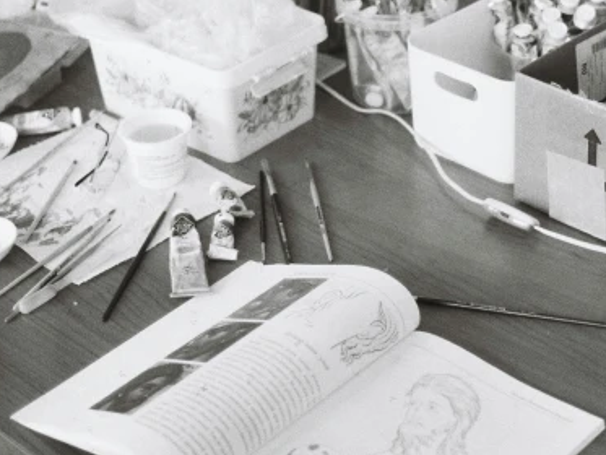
estimated depth of the illustrated book page at column 317, row 434 (metres) = 1.57
measured depth of the white electrical cord at column 535, row 228 (metres) = 1.79
the plastic storage container at column 218, row 91 depth (from camera) (metres) = 1.87
